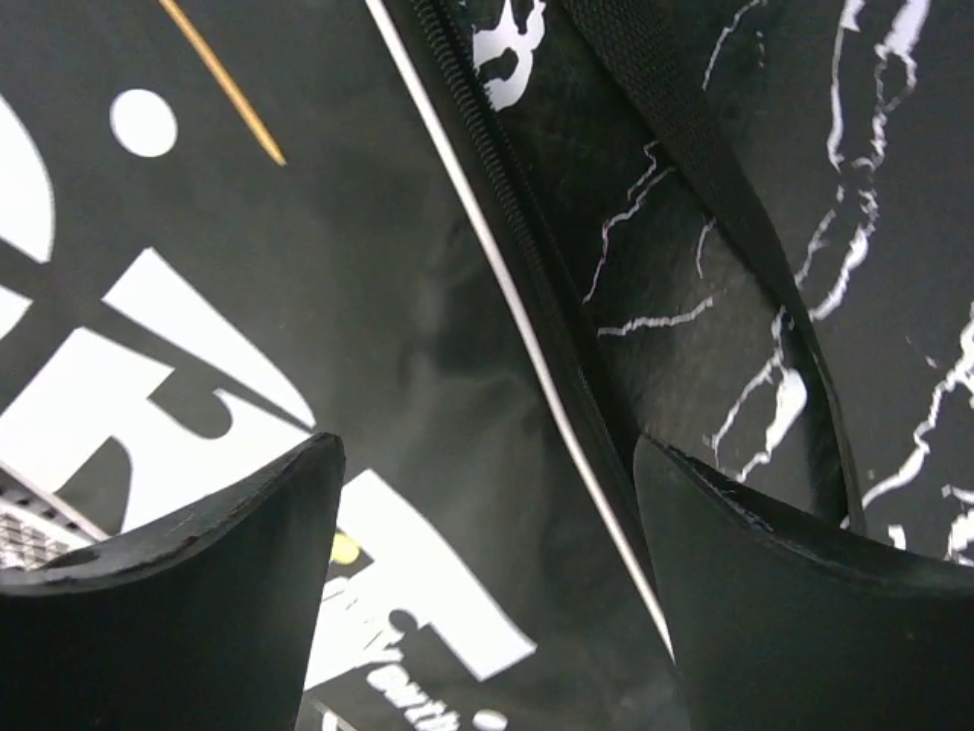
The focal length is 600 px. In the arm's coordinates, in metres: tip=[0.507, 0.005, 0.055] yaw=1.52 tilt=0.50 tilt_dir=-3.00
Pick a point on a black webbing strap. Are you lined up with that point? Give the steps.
Black webbing strap: at (630, 37)
Going straight down, the gripper lands at: (496, 407)
Error right in the picture ≈ 0.031 m
Error up in the picture ≈ 0.094 m
Picture right, in the arm's axes = (cos(yaw), sin(yaw)) = (cos(1.52), sin(1.52)) = (0.051, 0.999)
Picture up, in the arm's axes = (-sin(yaw), cos(yaw)) = (-0.999, 0.051)
Move = error right · picture right + error up · picture up = 0.031 · (0.051, 0.999) + 0.094 · (-0.999, 0.051) = (-0.092, 0.036) m
Goal = tip + move = (0.507, 0.005) + (-0.092, 0.036) = (0.415, 0.041) m
Distance to move = √((-0.092)² + 0.036²) = 0.099 m
Lined up (within 0.02 m)? 0.099 ≥ 0.02, so no
